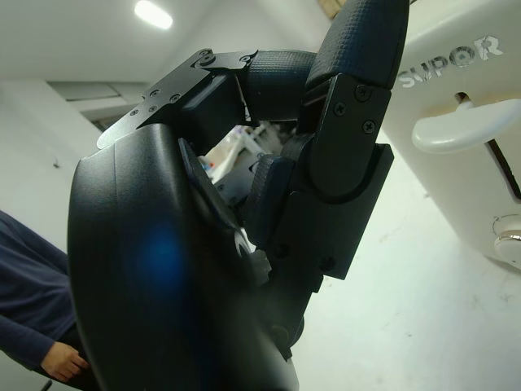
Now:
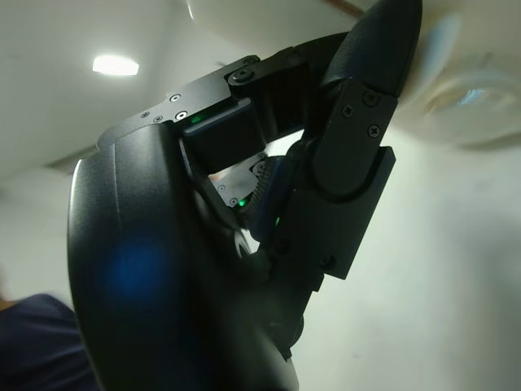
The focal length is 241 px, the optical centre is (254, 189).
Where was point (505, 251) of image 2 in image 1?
out of view
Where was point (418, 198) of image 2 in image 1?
[481, 276]
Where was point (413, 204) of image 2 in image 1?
[474, 279]
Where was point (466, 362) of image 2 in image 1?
out of view
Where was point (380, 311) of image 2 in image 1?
[414, 352]
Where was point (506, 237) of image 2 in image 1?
out of view
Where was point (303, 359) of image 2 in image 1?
[313, 362]
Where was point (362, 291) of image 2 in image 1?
[399, 330]
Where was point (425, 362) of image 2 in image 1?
out of view
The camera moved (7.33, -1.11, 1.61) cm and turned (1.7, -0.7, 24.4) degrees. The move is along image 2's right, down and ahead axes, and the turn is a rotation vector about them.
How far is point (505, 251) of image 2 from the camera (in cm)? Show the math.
Match in image 1: out of view, so can't triangulate
Depth by eye ≈ 9.7 cm
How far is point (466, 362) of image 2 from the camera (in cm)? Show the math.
Match in image 1: out of view, so can't triangulate
Depth by eye ≈ 9.5 cm
